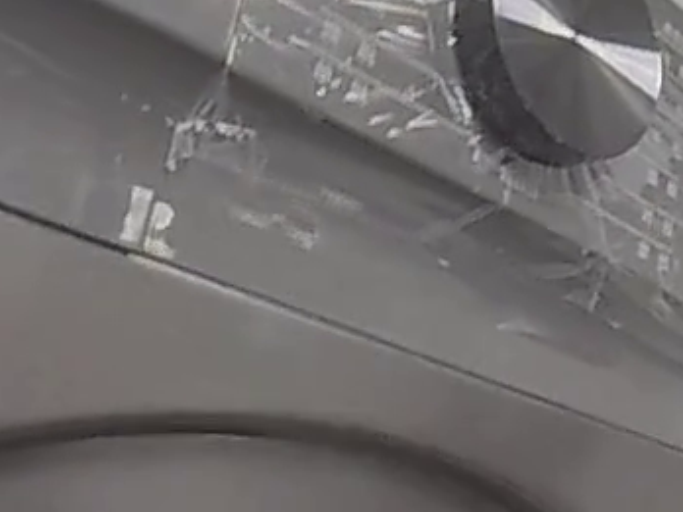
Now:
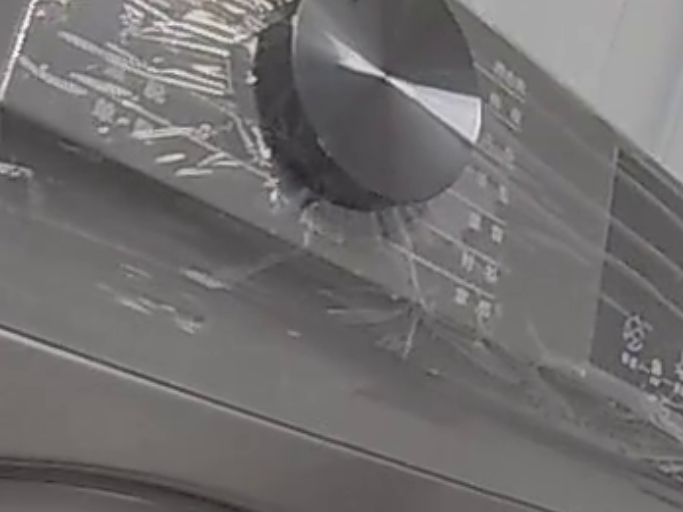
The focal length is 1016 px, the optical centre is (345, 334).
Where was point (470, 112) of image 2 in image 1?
[651, 70]
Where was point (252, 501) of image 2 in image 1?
[451, 455]
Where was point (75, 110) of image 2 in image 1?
[296, 73]
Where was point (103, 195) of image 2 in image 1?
[319, 155]
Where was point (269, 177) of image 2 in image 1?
[471, 136]
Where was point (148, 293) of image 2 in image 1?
[359, 251]
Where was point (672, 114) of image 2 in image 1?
out of view
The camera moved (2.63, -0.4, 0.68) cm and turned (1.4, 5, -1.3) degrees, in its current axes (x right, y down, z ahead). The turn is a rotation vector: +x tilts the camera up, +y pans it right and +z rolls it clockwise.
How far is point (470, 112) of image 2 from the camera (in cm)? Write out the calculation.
In image 1: (651, 70)
Lens distortion: too large to triangulate
Depth by eye ≈ 25.1 cm
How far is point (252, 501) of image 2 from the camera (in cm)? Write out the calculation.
In image 1: (451, 455)
Lens distortion: small
With the camera's turn undone = (451, 455) rotated by (-1.4, -5, 1.3) degrees = (359, 481)
Disparity in x = 359 − 252 = 107 px
Pixels from centre = 359 − 345 = 14 px
Depth = (focal length × move right − pixels from centre × move ahead) / disparity = (1016 × 2.63 − 14 × 0.68) / 107 = (2672.08 − 9.52) / 107 = 2662.56 / 107 = 24.9 cm
